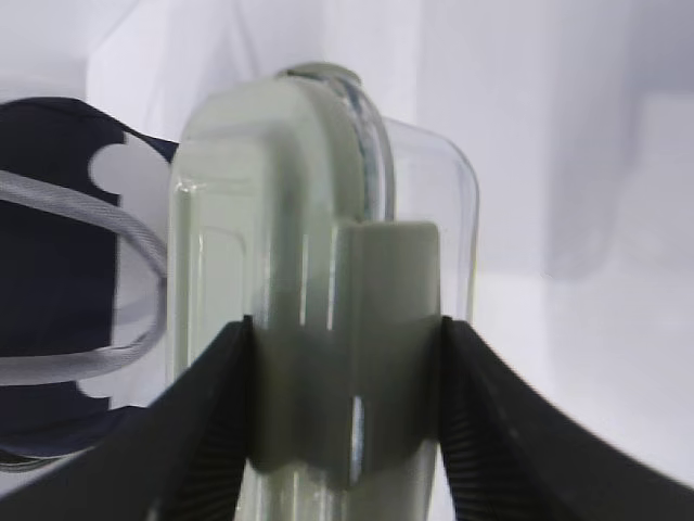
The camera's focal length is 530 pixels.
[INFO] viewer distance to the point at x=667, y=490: 0.06 m
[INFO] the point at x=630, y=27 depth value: 0.22 m
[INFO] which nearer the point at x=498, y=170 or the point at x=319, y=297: the point at x=319, y=297
